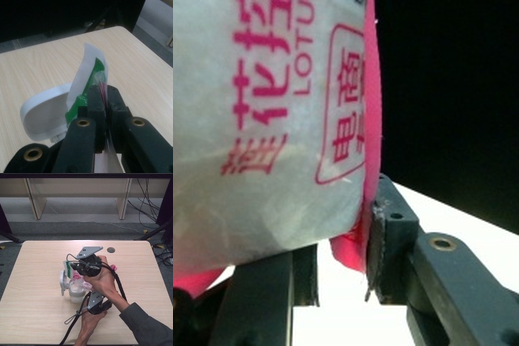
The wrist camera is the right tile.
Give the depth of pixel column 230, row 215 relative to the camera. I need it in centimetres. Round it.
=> About 6 centimetres.
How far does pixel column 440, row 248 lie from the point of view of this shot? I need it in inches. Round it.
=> About 3 inches.
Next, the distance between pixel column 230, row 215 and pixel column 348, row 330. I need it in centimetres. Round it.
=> About 15 centimetres.
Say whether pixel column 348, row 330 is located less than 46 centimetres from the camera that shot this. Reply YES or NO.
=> YES.
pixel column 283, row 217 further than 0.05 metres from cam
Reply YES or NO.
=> YES.
